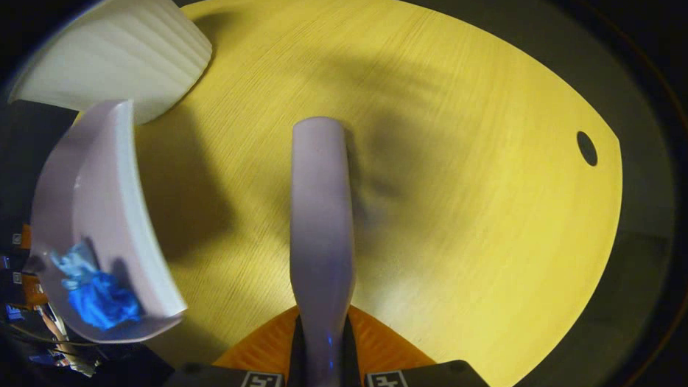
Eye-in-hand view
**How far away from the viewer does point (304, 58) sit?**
~19.7 cm

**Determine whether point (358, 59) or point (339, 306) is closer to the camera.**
point (339, 306)

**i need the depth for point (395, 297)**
~18.0 cm

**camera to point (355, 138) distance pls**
~19.1 cm

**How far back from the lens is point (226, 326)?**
~17.9 cm

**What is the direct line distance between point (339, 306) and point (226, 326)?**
~16.7 cm

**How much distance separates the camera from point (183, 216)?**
~18.8 cm

